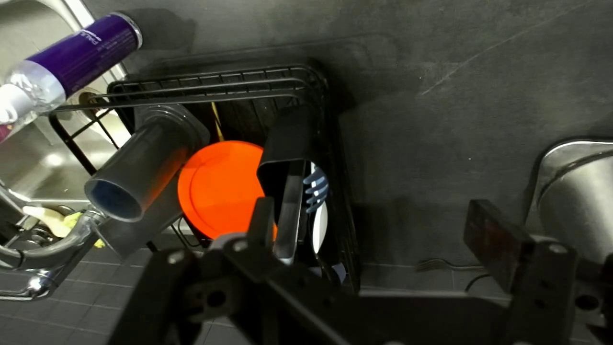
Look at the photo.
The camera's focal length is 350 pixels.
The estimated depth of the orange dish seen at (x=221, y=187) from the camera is 17.3 in.
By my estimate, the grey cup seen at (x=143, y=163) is 14.4 in from the camera.
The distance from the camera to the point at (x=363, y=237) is 22.8 in.
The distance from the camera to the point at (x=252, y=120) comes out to 17.1 in.
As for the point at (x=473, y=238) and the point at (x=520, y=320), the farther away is the point at (x=473, y=238).
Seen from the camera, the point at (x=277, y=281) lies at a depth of 3.5 in.
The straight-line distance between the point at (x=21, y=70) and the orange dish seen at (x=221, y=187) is 8.7 in.
